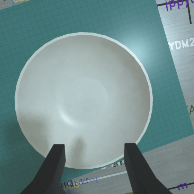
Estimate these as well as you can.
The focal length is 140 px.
Query: Give me the depth of the spot at pixel (174, 56). I need it in centimeters. Roughly is fine. Say it as you would aloud.
Result: Twenty-two centimetres.
Query: Give me the depth of the bowl at (84, 99). I need it in centimeters. Roughly is fine. Say it as you would aloud.
Result: Twenty-one centimetres.
Query: Give me the depth of the spot at pixel (99, 187). I need it in centimeters. Roughly is fine. Say it as you would aloud.
Result: Twenty-three centimetres.
Query: Give me the depth of the spot at pixel (123, 68). I need it in centimeters. Roughly is fine. Say it as you would aloud.
Result: Nineteen centimetres.
Query: Give me the depth of the spot at pixel (184, 56). I need it in centimeters. Roughly is fine. Say it as you would aloud.
Result: Twenty-two centimetres.
